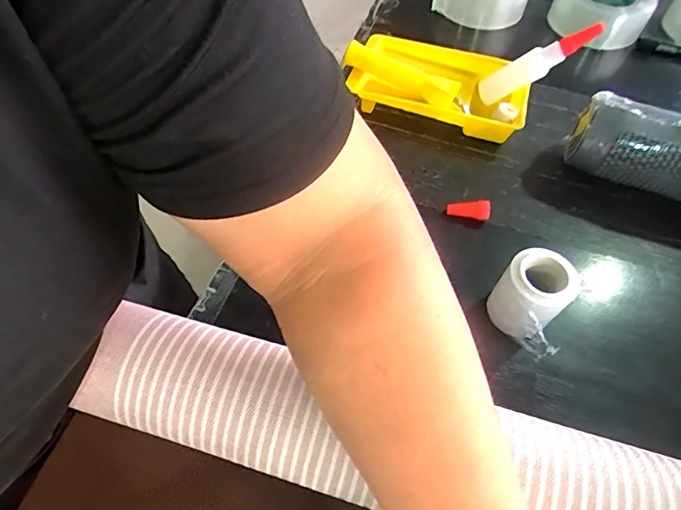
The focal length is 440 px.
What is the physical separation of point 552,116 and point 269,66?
0.473 metres

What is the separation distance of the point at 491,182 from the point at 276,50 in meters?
0.355

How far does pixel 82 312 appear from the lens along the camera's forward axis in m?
0.195

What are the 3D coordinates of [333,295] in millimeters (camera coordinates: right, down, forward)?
(-3, 19, 200)

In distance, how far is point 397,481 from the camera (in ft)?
0.662

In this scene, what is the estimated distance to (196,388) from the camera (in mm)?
277

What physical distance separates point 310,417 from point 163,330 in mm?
118

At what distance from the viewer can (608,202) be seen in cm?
43.5

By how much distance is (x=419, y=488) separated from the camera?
0.196m

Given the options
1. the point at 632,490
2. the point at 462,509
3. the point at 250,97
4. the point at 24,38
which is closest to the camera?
the point at 24,38

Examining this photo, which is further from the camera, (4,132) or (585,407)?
(585,407)

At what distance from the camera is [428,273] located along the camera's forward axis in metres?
0.202

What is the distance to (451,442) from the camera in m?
0.191

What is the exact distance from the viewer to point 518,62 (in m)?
0.483

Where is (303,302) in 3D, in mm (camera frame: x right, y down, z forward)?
(-18, 23, 207)

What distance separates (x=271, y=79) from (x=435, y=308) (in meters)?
0.120

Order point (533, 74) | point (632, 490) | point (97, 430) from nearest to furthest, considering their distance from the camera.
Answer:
point (632, 490) < point (97, 430) < point (533, 74)

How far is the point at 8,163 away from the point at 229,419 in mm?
195

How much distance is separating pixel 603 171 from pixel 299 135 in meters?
0.378

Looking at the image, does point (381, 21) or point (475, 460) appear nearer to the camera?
point (475, 460)

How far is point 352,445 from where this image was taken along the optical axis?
0.705 feet

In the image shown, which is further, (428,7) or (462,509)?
(428,7)

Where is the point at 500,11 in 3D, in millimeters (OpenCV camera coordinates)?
(231, -352, 623)
